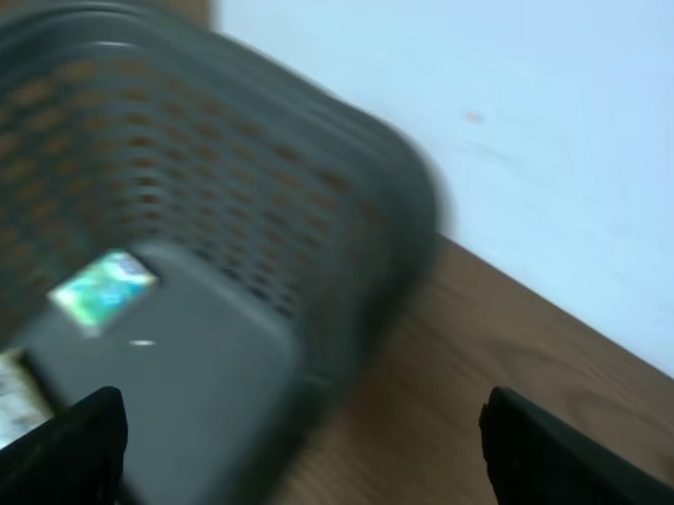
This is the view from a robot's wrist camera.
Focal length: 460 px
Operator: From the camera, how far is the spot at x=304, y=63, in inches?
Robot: 21.9 inches
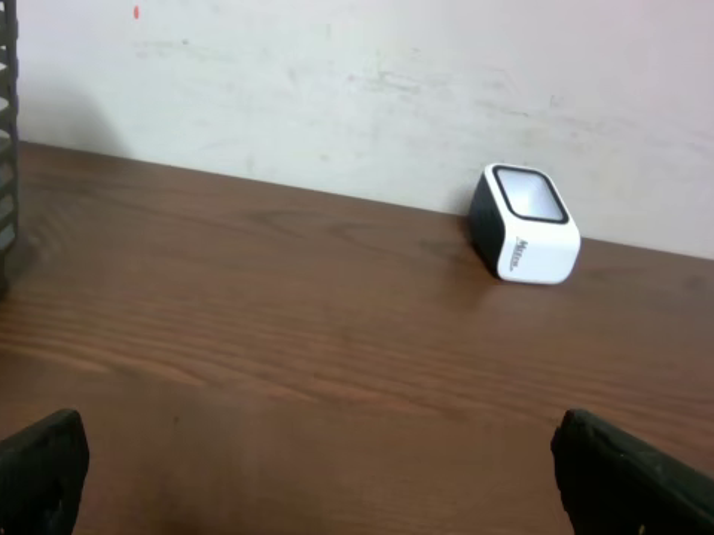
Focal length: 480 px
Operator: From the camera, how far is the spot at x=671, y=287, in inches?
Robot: 23.5 inches
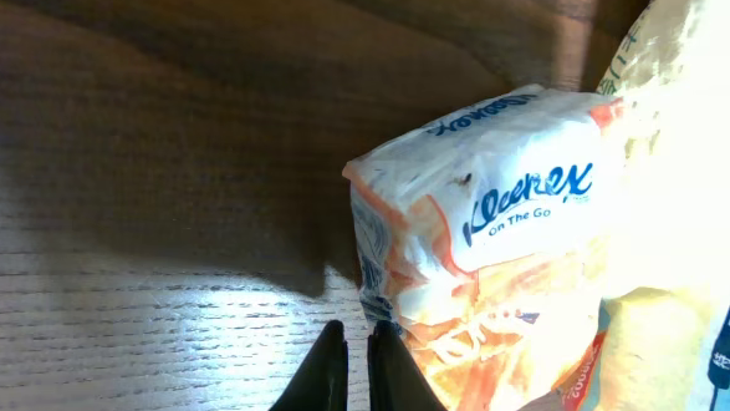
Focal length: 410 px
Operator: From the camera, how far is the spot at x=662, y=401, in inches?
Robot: 3.9 inches
